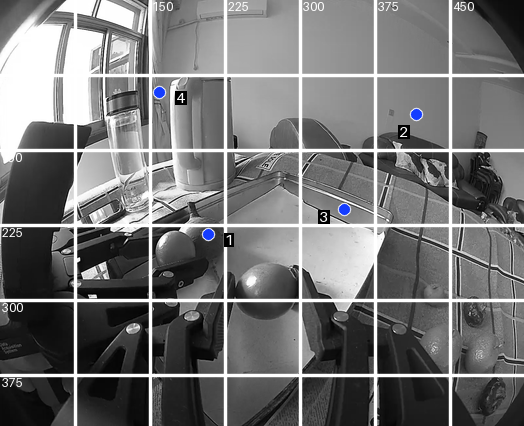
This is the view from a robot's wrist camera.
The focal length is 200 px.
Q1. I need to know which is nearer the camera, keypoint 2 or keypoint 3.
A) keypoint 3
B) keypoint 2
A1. A

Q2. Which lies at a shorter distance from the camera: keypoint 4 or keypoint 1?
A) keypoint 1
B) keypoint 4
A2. A

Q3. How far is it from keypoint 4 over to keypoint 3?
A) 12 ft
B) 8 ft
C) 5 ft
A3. B

